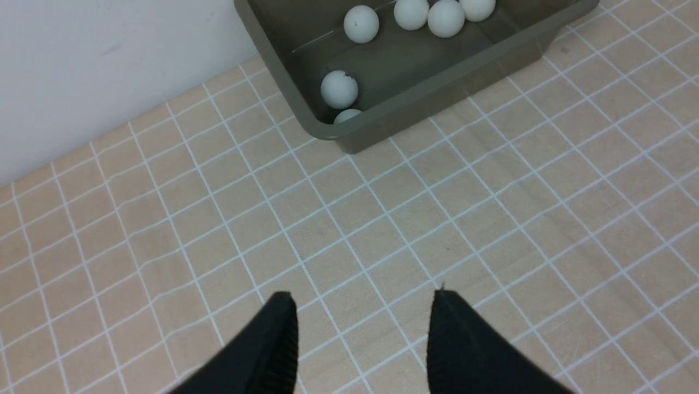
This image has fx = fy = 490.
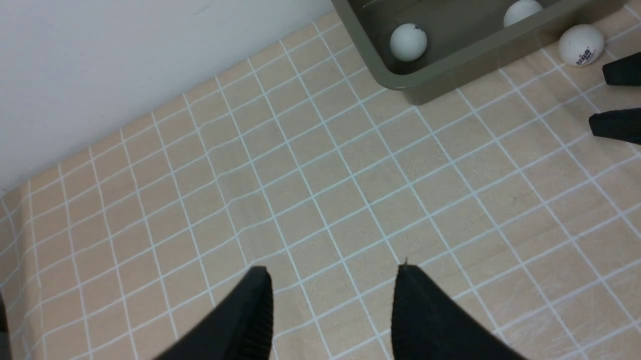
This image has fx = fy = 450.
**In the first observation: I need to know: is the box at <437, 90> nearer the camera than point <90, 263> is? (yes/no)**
Yes.

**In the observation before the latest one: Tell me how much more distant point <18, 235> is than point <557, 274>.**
Approx. 9.0 centimetres.

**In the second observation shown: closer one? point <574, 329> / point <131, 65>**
Point <574, 329>.

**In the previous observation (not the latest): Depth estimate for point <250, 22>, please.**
Approx. 49.2 centimetres.

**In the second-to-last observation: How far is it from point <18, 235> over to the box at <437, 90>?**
Approx. 45.8 centimetres.

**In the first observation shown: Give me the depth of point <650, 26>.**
Approx. 53.9 centimetres.

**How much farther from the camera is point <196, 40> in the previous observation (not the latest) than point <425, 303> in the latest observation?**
45.3 centimetres.

